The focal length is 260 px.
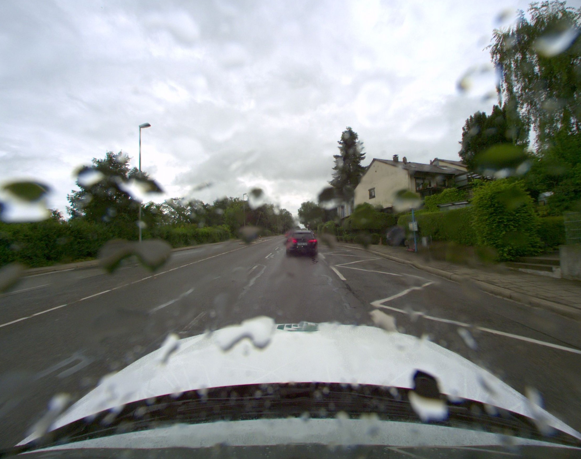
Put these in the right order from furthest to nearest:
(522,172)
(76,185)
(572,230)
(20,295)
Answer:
(76,185) → (522,172) → (20,295) → (572,230)

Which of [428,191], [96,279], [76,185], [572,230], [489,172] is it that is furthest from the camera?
[428,191]

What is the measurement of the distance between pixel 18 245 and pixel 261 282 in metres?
14.4

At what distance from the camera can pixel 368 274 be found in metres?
8.34

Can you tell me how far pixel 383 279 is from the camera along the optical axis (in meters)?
7.61

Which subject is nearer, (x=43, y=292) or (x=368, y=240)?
(x=43, y=292)

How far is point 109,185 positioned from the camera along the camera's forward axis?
62.2 ft

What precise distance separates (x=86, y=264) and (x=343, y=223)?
20.9 metres

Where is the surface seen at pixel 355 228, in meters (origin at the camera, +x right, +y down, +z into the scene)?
(6.40, -0.07, 25.08)

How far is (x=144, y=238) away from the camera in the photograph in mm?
22491

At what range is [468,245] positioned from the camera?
997 centimetres

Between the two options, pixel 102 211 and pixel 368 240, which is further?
pixel 368 240

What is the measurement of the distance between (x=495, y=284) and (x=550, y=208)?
7.78 metres

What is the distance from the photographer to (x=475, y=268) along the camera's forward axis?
8170 mm

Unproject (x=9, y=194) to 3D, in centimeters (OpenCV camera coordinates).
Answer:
(-5742, -708, 5324)

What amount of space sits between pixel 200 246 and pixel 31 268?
1785cm

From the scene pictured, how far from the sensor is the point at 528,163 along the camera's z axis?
11.4 meters

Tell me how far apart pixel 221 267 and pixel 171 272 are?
1923 millimetres

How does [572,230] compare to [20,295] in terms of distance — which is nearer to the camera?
[572,230]

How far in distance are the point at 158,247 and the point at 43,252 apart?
10.6m

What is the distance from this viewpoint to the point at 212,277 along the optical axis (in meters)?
8.46

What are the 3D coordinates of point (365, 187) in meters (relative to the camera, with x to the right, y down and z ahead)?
(9.46, -5.25, 32.12)

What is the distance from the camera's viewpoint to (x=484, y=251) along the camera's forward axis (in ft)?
29.0
